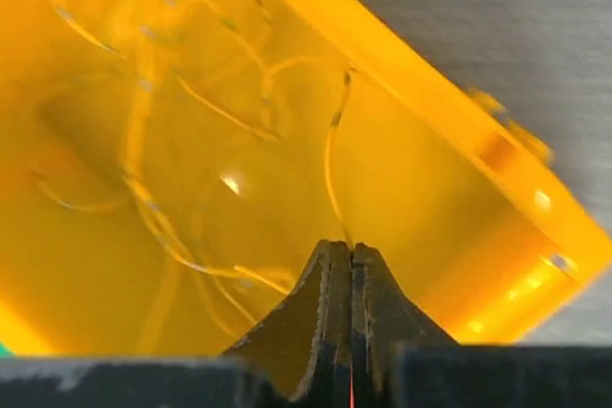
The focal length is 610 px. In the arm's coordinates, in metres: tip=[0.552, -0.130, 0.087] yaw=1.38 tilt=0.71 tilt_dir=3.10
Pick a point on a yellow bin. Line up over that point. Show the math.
Yellow bin: pixel (130, 98)
Where the gripper would land: (373, 205)
Gap right in the picture ≈ -0.084 m
Gap up in the picture ≈ 0.037 m
Picture right, in the arm's axes = (cos(yaw), sin(yaw)) = (cos(1.38), sin(1.38)) = (0.190, 0.982)
Picture up, in the arm's axes = (-sin(yaw), cos(yaw)) = (-0.982, 0.190)
Move = gap right * picture right + gap up * picture up = -0.084 * (0.190, 0.982) + 0.037 * (-0.982, 0.190) = (-0.052, -0.075) m
Target = tip + move = (0.552, -0.130) + (-0.052, -0.075) = (0.500, -0.205) m
Distance to move = sqrt((-0.052)^2 + (-0.075)^2) = 0.091 m
Already lined up (within 0.02 m)? 0.091 >= 0.02, so no
